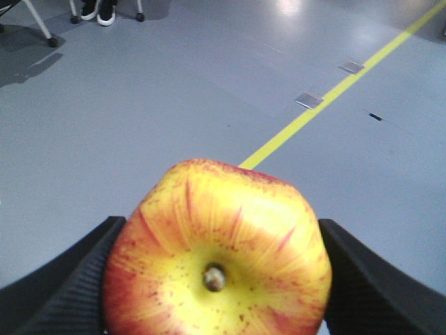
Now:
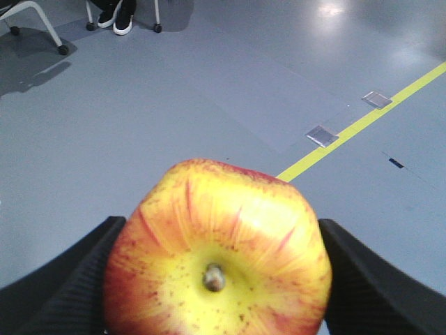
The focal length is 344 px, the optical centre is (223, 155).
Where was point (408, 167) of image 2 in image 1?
[386, 120]
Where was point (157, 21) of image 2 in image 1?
[140, 11]
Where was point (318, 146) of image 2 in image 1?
[307, 108]
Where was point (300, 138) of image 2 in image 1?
[290, 103]
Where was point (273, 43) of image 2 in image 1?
[251, 25]
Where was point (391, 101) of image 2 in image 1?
[364, 67]
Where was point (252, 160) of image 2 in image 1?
[251, 125]
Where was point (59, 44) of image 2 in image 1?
[48, 37]
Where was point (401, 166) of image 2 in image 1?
[380, 119]
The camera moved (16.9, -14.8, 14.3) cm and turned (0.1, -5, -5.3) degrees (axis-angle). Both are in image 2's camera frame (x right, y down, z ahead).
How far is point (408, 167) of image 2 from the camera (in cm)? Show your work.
Match in image 1: (386, 120)
Lens distortion: small
Without the rotation = (386, 120) rotated by (-0.1, 5, 5.3) degrees = (427, 136)
Shift in y = 136 - 167 = -31 px
Pixels from centre = 136 - 155 = -19 px
Depth = (focal length * move down - pixels from centre * move ahead) / shift = (344 * (-14.8) - (-19) * 14.3) / (-31) = (-5091.2 - (-271.7)) / (-31) = -4819.5 / (-31) = 155.5 cm
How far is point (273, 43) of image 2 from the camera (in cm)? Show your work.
Match in image 1: (251, 25)
Lens distortion: small
Without the rotation = (251, 25) rotated by (-0.1, 5, 5.3) degrees = (294, 29)
Shift in x = 294 - 273 = 21 px
Pixels from centre = 294 - 223 = 71 px
Depth = (focal length * move right - pixels from centre * move ahead) / shift = (344 * 16.9 - 71 * 14.3) / 21 = (5813.6 - 1015.3) / 21 = 4798.3 / 21 = 228.5 cm
